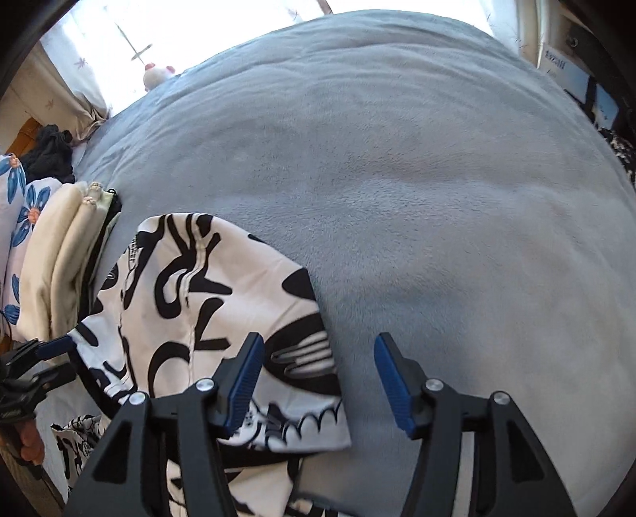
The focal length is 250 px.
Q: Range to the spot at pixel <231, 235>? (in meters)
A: About 0.156 meters
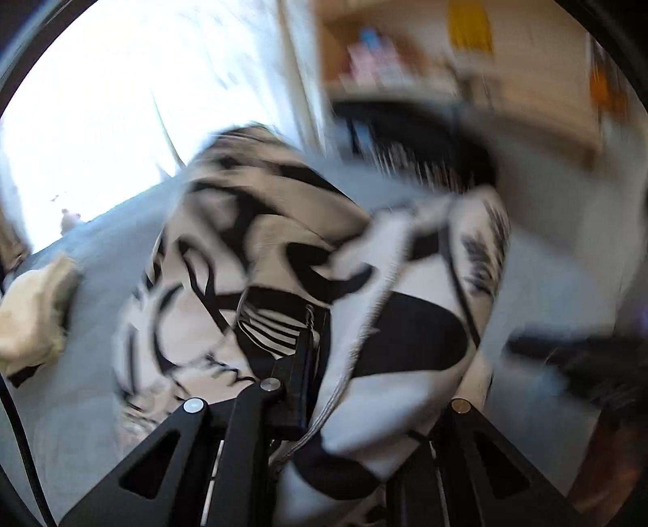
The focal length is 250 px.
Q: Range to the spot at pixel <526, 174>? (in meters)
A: About 0.629 meters
